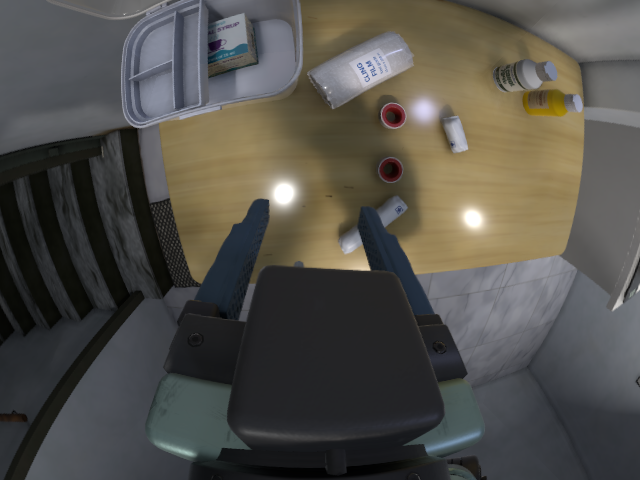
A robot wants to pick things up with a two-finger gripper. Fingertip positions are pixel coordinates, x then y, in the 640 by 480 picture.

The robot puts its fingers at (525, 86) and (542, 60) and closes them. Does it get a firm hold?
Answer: Yes

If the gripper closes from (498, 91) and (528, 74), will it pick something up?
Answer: No

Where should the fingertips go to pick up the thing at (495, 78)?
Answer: [[526, 53], [539, 93]]

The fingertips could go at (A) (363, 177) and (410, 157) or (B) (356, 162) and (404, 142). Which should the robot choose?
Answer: A

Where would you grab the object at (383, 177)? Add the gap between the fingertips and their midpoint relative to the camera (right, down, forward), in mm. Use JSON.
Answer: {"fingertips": [[379, 186], [395, 150]], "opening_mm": 54, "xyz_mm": [89, -93, 299]}

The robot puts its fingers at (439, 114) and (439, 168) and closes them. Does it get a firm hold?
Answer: No

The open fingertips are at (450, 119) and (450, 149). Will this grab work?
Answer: No

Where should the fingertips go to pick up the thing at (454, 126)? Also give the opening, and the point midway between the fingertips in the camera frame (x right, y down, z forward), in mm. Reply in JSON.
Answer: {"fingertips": [[437, 115], [463, 152]], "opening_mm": 65, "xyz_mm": [179, -144, 274]}

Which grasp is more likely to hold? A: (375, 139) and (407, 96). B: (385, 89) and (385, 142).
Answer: A

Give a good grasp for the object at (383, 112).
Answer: [[383, 97], [398, 135]]

